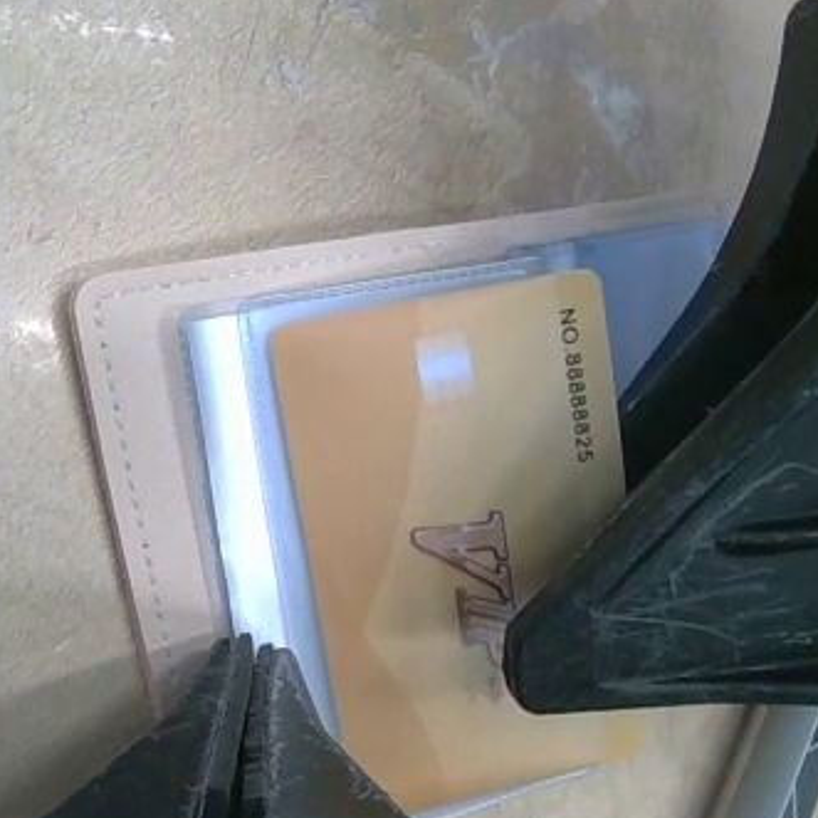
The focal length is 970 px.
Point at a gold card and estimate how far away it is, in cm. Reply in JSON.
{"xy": [451, 423], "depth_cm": 15.0}
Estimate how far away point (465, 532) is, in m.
0.15
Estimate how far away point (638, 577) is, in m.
0.13
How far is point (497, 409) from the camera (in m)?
0.15
